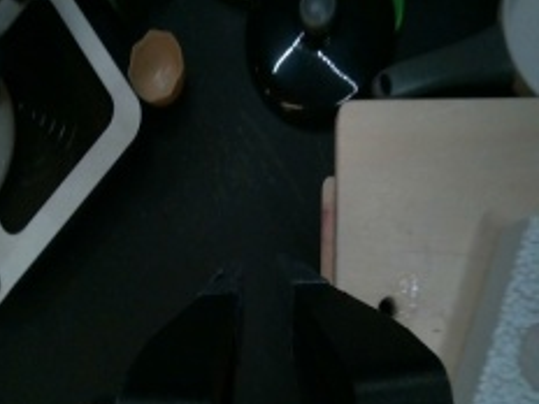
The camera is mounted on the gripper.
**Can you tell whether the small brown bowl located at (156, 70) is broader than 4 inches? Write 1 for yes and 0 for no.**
0

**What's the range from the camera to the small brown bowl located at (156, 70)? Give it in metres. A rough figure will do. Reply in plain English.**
The small brown bowl located at (156, 70) has a depth from the camera of 0.32 metres.

